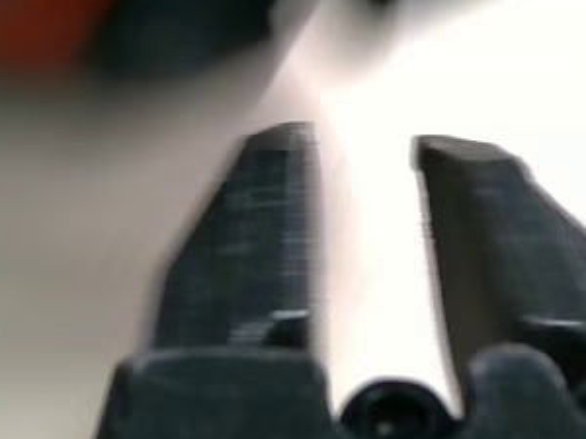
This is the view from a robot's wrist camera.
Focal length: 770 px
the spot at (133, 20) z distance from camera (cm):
14.3
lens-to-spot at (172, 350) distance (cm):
7.3
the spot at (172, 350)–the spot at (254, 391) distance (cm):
1.3
